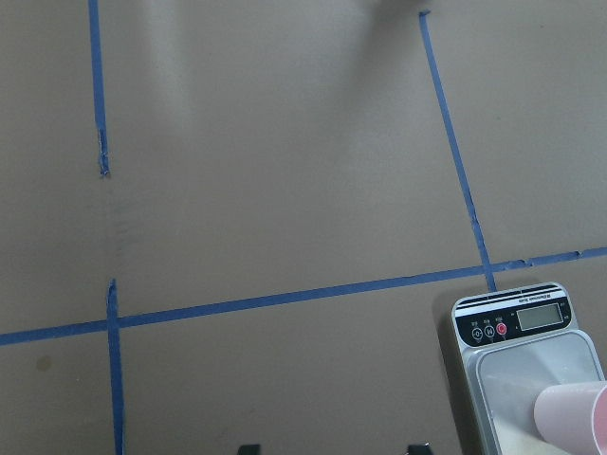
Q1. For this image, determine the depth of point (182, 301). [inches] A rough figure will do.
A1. 17 in.

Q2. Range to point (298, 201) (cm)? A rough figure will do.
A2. 48 cm.

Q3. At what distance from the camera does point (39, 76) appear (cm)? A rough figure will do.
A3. 46 cm.

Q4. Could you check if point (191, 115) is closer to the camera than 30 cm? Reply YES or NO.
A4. NO.

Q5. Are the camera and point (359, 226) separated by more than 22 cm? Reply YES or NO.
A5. YES.

